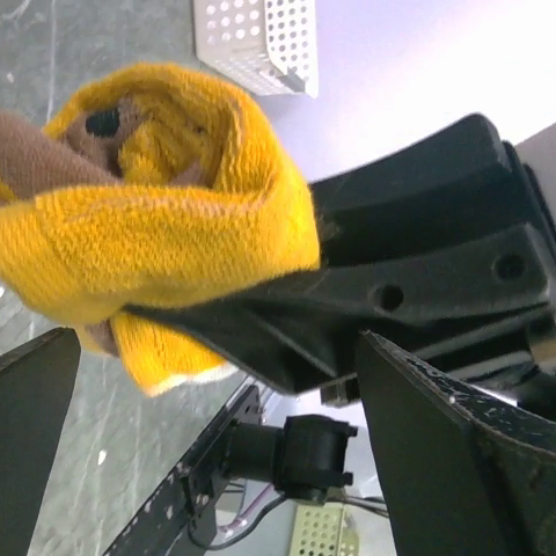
fingers to the white slotted basket near <256, 34> how far Answer: 42.7cm
How far back from the lens is the yellow towel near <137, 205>? Answer: 9.6cm
Should the hand be moved left or right to match up with the yellow towel? Answer: Left
